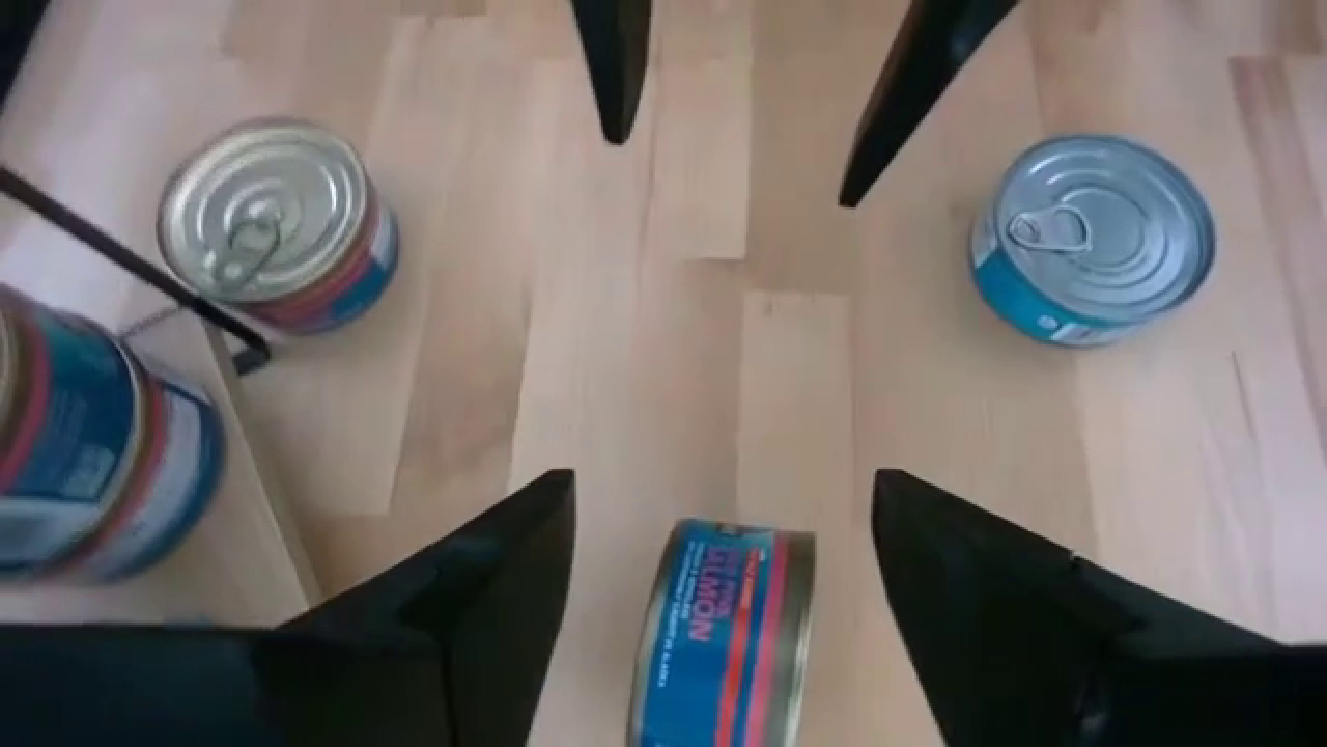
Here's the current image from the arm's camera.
The real width of the silver-lidded tin at 1093,235 is roughly 82 millimeters.
Seen from the camera, the silver-lidded tin at 1093,235 lies at a depth of 268 millimeters.
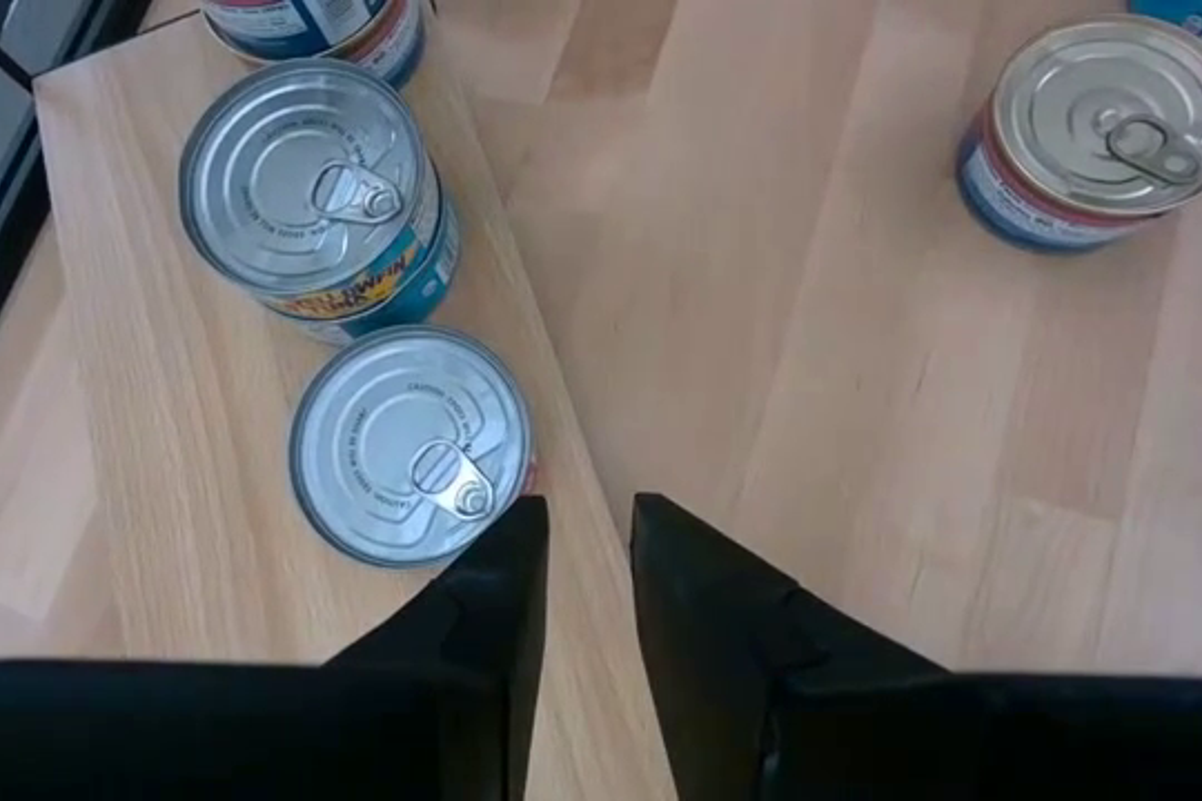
The real width of the silvery lid at 301,163 is roughly 84 millimeters.
Seen from the camera, the silvery lid at 301,163 lies at a depth of 243 millimeters.
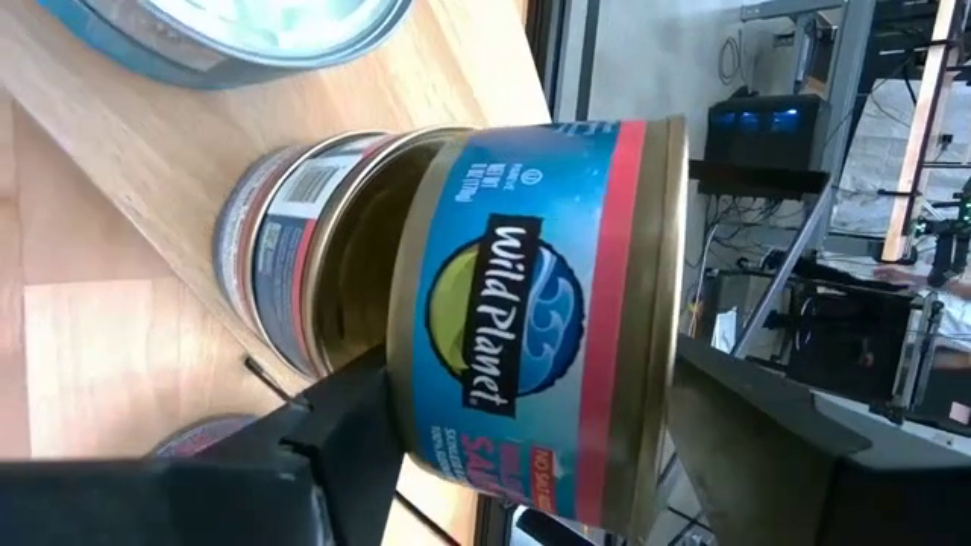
The real width of the round tin at 537,285 is roughly 47 millimeters.
Seen from the camera, the round tin at 537,285 lies at a depth of 78 millimeters.
